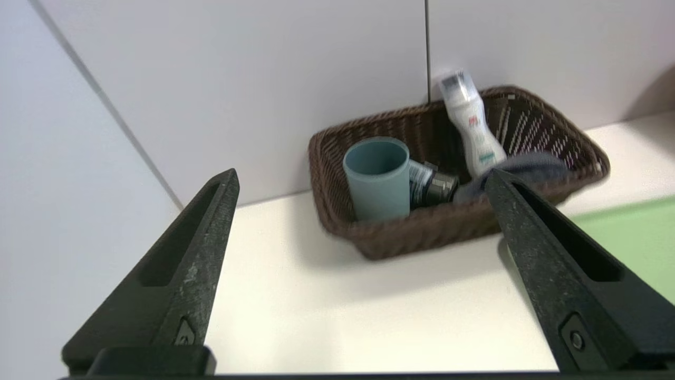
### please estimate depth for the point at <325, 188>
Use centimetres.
I'd estimate 39.1 cm.

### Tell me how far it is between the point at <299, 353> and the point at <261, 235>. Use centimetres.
It comes to 18.8 cm.

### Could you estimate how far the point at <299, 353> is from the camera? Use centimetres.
The depth is 35.5 cm.

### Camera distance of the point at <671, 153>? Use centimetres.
I'd estimate 44.5 cm.

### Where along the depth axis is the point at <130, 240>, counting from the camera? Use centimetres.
The camera is 42.0 cm from the point at <130, 240>.

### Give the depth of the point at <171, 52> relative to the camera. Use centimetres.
It's about 39.6 cm away.

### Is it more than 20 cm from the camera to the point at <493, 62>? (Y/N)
Y

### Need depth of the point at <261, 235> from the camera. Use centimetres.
It's about 49.6 cm away.

